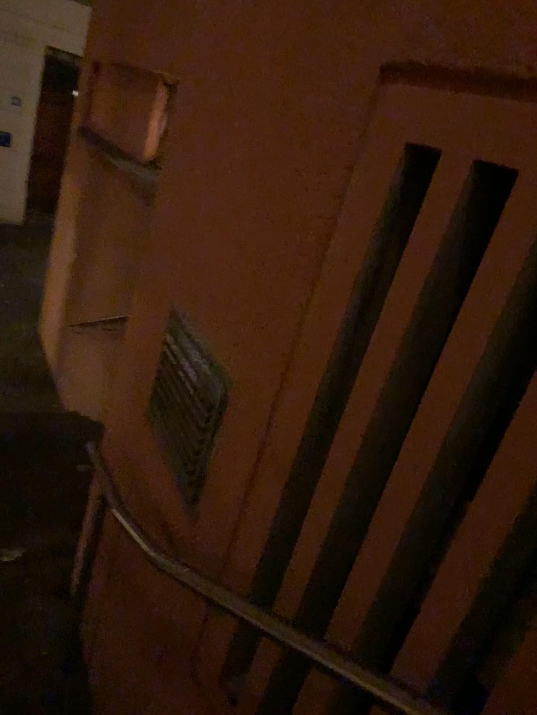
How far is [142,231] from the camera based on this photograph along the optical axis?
14.2 ft

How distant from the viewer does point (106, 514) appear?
89.7 inches

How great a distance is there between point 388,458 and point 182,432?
693 mm

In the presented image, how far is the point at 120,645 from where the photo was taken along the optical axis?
1959 mm

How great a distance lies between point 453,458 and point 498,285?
0.26 meters

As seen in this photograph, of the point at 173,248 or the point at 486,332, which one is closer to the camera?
the point at 486,332

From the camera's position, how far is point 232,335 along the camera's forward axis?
133 centimetres

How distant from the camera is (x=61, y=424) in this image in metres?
3.78

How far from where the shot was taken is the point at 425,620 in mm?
853

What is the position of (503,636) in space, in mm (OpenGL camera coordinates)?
(365, -445, -917)

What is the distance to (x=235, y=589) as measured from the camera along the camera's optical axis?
116 cm

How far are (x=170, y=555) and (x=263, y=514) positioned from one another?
49 centimetres

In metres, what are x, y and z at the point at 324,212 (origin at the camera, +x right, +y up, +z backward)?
(0.10, 0.25, -1.06)

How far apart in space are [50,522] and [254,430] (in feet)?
6.63

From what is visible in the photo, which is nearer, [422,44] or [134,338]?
[422,44]

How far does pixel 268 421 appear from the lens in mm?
1171

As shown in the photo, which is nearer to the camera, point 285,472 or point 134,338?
point 285,472

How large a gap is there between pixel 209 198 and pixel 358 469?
0.89 m

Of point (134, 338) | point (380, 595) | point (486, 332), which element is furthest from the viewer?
point (134, 338)

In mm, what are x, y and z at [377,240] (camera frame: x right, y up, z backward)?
(179, 178, -963)

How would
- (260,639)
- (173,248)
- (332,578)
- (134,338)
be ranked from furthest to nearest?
(134,338) > (173,248) > (260,639) > (332,578)

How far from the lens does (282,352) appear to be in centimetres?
114

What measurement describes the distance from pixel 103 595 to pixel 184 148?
157cm
